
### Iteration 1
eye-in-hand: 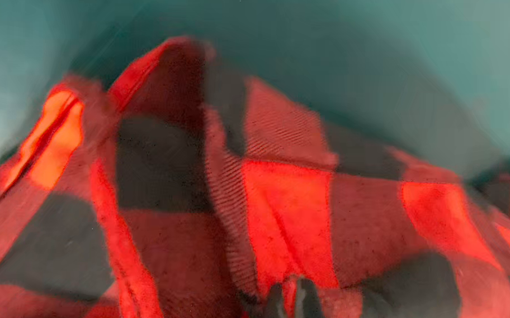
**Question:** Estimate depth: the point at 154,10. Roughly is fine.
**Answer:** 132 mm

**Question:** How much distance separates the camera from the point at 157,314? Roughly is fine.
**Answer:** 109 mm

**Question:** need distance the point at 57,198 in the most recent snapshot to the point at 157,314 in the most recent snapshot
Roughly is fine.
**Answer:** 61 mm


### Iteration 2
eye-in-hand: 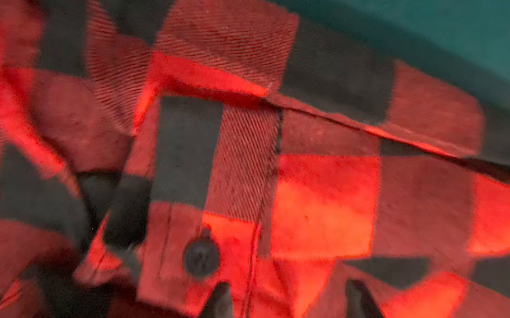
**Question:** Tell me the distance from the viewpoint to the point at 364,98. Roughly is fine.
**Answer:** 125 mm

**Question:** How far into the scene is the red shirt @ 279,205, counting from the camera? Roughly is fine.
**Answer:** 134 mm


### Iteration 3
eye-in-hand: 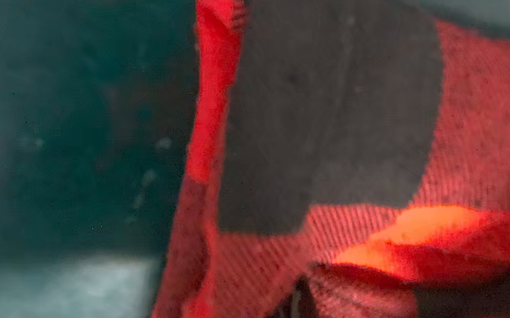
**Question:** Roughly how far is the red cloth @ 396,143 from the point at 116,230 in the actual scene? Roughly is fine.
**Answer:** 60 mm

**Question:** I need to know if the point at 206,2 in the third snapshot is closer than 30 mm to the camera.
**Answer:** No

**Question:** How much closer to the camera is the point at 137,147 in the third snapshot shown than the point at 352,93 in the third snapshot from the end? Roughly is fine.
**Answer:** 100 mm

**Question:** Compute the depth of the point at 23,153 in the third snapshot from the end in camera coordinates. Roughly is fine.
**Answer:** 137 mm

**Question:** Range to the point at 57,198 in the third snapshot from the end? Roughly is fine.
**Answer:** 143 mm

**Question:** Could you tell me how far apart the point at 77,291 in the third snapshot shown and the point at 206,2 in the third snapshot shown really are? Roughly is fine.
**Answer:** 65 mm

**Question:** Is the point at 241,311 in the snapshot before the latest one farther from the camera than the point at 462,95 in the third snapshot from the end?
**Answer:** No

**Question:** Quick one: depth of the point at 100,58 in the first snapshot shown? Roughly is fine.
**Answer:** 133 mm

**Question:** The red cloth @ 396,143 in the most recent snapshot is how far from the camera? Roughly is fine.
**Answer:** 74 mm

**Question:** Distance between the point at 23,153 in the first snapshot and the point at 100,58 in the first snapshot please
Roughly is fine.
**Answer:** 39 mm

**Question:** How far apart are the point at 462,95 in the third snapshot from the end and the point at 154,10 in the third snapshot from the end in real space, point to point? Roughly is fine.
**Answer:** 166 mm

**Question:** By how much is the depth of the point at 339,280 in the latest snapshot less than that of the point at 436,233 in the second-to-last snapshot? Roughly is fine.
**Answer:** 47 mm

